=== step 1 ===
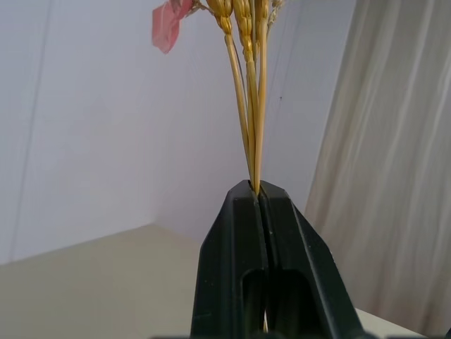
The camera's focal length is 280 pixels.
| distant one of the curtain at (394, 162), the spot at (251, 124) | the curtain at (394, 162) |
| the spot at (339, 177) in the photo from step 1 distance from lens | 130.1 cm |
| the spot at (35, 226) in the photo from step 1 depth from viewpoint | 50.4 cm |
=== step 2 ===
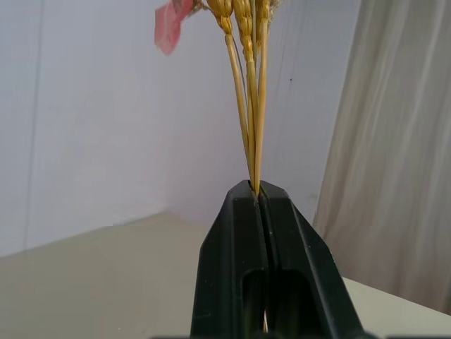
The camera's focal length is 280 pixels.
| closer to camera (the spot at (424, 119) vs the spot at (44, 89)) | the spot at (44, 89) |
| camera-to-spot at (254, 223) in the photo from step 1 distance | 6.9 cm |
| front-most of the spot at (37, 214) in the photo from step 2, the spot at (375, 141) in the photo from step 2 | the spot at (37, 214) in the photo from step 2 |
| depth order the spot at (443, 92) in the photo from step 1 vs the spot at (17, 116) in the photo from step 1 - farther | the spot at (443, 92) in the photo from step 1 |
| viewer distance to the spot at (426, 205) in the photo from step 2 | 109.3 cm |
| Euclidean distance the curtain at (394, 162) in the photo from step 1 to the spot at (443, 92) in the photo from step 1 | 32.0 cm |
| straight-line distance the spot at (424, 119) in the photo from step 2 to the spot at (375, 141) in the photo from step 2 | 19.3 cm |
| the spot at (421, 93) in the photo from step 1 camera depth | 111.5 cm |
